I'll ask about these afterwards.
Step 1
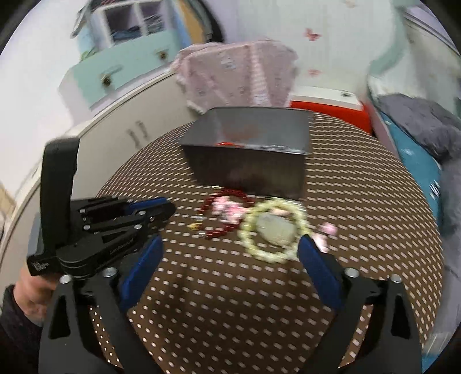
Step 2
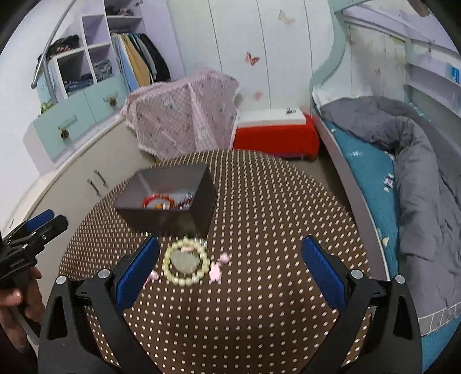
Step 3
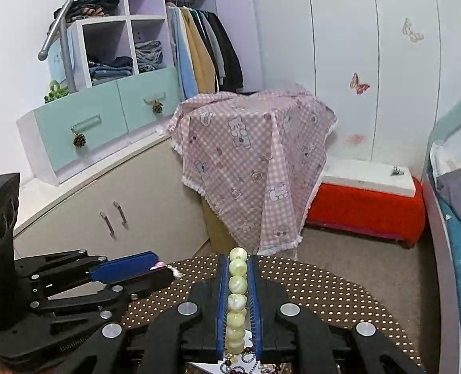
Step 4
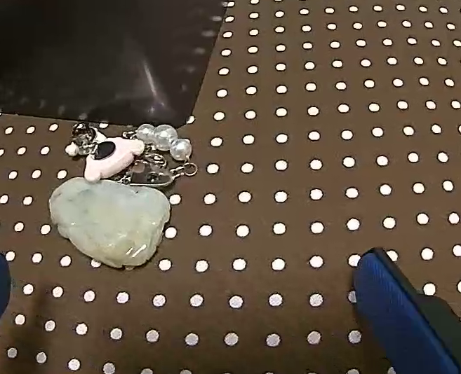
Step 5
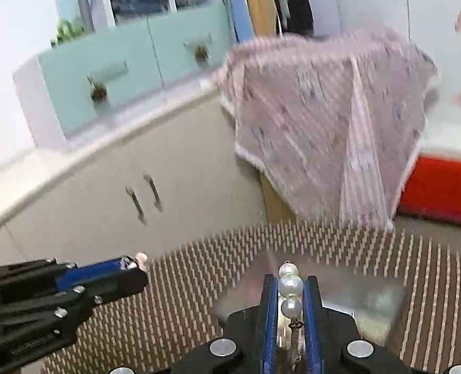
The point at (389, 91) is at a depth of 995 millimetres.
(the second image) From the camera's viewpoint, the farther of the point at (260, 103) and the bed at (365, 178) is the point at (260, 103).
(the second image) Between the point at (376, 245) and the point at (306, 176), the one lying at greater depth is the point at (376, 245).
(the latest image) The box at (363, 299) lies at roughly 241 millimetres from the camera.
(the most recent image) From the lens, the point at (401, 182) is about 1183 millimetres away.
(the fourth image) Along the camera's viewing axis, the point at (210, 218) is 143 millimetres out.
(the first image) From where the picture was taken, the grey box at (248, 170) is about 180 millimetres away.
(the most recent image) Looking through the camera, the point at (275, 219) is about 1352 millimetres away.
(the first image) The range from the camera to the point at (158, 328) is 120 millimetres.
